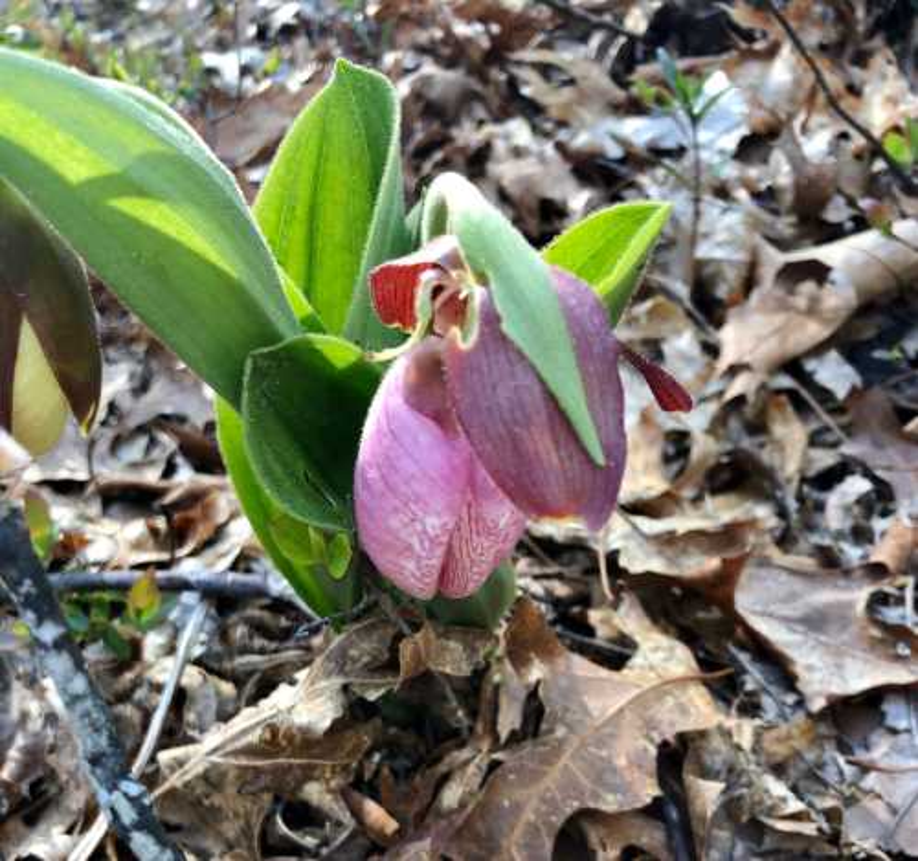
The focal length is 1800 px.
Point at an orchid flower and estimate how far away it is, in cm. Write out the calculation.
Pixel: (480, 428)
Edge pixels: (421, 597), (553, 267)
Size in the image = √((553 - 421)² + (597 - 267)²) = 355 px
Physical size ≈ 6.1 cm
Distance from the camera = focal length · physical size / size in the image = 1800 · 6.1 / 355 = 30.9 cm
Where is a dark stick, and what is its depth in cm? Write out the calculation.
Pixel: (182, 582)
Edge pixels: (48, 577), (292, 590)
Size in the image = √((292 - 48)² + (590 - 577)²) = 244 px
Physical size ≈ 5.9 cm
Distance from the camera = focal length · physical size / size in the image = 1800 · 5.9 / 244 = 43.5 cm
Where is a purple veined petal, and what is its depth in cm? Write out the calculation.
Pixel: (537, 415)
Edge pixels: (485, 292), (570, 516)
Size in the image = √((570 - 485)² + (516 - 292)²) = 240 px
Physical size ≈ 3.8 cm
Distance from the camera = focal length · physical size / size in the image = 1800 · 3.8 / 240 = 28.5 cm
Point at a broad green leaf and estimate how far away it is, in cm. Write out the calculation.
Pixel: (514, 292)
Edge pixels: (445, 175), (603, 461)
Size in the image = √((603 - 445)² + (461 - 175)²) = 327 px
Physical size ≈ 5.2 cm
Distance from the camera = focal length · physical size / size in the image = 1800 · 5.2 / 327 = 28.6 cm
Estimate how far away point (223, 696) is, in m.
0.429
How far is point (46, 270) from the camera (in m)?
0.306
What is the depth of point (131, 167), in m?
0.303
